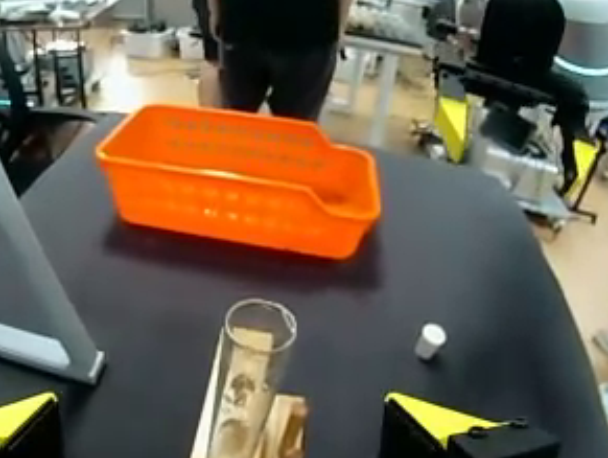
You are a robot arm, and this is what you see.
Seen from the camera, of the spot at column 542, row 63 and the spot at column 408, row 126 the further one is the spot at column 408, row 126.
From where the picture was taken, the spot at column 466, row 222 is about 58cm away.
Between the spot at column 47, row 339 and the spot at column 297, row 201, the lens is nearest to the spot at column 47, row 339.
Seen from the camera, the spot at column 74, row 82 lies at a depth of 241cm.
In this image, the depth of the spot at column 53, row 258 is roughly 40cm.
